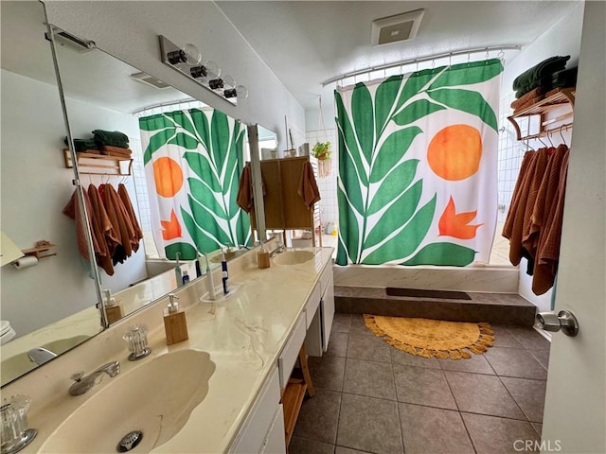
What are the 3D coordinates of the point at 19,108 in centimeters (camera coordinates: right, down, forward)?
(-78, -33, 66)

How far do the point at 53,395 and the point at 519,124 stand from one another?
3.54 metres

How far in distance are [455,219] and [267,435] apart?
99.6 inches

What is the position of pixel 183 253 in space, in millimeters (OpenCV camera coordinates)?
(-645, 140, 1301)

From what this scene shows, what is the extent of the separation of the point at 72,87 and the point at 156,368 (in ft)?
3.21

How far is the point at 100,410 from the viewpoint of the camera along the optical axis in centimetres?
67

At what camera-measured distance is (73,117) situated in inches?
31.3

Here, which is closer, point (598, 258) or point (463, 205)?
point (598, 258)

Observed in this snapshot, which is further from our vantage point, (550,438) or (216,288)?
(216,288)

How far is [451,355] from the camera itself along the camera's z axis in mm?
1956

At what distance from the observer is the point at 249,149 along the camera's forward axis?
6.42 feet

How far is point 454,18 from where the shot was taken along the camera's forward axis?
179 cm

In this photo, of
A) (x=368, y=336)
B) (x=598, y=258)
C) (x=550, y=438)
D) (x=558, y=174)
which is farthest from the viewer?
(x=368, y=336)

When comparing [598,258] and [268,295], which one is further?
[268,295]

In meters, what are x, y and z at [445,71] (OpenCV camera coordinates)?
(1.35, -1.47, 2.29)

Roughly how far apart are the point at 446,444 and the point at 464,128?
2.49 m

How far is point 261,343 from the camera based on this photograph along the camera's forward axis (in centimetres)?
89

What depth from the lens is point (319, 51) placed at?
6.86ft

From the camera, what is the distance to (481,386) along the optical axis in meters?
1.65

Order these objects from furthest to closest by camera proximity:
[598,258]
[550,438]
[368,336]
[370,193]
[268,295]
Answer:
[370,193] > [368,336] > [268,295] > [550,438] > [598,258]

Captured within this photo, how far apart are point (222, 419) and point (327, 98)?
3.44 meters

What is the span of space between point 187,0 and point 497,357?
320 cm

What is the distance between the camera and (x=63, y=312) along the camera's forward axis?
77 cm
